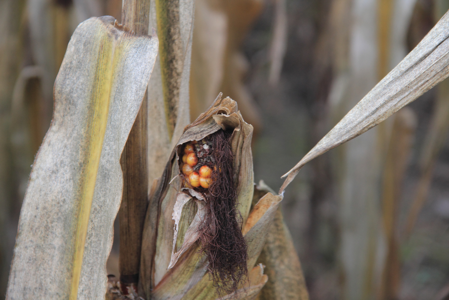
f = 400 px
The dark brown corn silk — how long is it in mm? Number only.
118
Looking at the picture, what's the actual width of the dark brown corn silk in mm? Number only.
28
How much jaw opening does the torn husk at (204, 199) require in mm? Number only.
70
